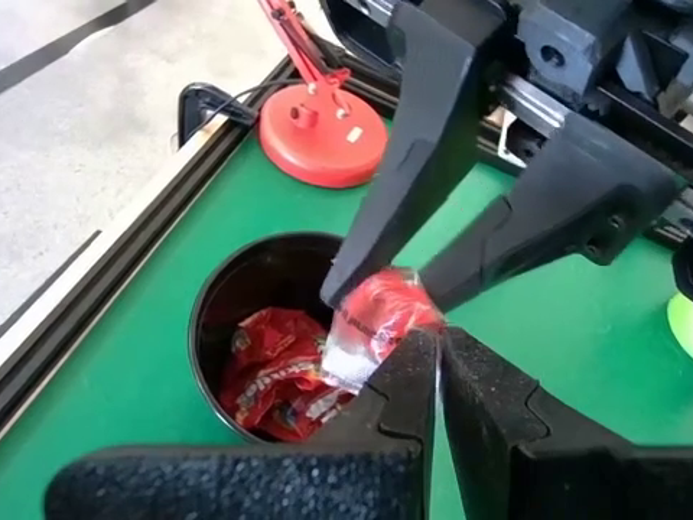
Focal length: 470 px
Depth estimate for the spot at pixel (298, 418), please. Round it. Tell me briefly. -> 33 centimeters.
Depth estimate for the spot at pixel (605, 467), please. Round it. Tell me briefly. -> 4 centimeters.
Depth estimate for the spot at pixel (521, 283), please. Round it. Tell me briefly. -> 49 centimeters.
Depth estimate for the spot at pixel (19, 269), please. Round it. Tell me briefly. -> 125 centimeters.
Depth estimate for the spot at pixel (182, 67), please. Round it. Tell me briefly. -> 184 centimeters.
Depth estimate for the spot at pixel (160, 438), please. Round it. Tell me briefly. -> 34 centimeters.
